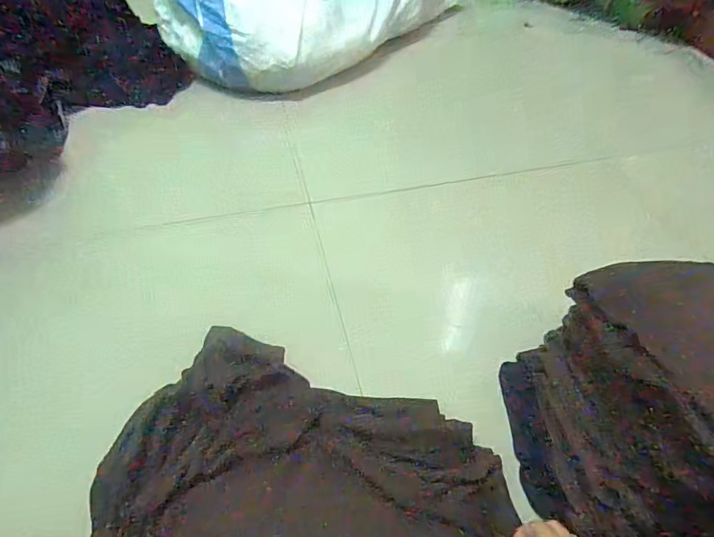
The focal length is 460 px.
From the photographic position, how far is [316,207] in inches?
32.87

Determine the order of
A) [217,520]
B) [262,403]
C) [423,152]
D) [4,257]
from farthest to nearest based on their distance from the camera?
1. [423,152]
2. [4,257]
3. [262,403]
4. [217,520]

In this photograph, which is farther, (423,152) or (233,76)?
(233,76)

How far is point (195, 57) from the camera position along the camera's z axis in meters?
1.039

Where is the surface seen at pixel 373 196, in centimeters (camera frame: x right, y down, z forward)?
(3.0, -13.2, 84.8)

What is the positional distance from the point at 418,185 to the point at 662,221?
38.5 centimetres

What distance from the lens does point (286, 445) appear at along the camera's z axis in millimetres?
510

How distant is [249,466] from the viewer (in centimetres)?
49.3

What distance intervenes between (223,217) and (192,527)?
52.9cm

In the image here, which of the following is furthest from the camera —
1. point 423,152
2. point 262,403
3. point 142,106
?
point 142,106

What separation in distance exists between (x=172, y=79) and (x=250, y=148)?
325 mm

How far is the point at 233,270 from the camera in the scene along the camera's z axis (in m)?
0.818

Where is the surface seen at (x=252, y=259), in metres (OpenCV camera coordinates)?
(-0.189, -0.016, 0.827)

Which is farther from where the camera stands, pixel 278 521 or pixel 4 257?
pixel 4 257

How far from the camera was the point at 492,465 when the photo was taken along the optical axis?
518 mm

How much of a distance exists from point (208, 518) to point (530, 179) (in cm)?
67.2

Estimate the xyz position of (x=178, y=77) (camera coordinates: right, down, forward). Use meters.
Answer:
(-0.416, -0.443, 1.065)

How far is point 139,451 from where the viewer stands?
1.605 ft

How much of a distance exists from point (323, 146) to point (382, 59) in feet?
1.054

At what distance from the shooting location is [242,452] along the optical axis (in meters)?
0.501

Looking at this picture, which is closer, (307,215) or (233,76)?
(307,215)

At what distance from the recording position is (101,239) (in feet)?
2.499

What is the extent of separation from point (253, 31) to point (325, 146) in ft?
0.989
